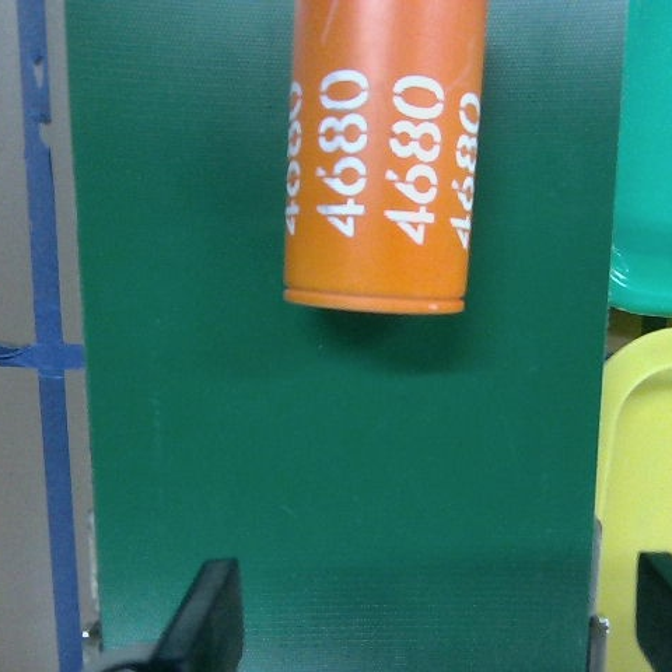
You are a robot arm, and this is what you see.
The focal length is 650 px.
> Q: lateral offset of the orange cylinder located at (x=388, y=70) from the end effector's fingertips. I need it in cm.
left 1.1 cm
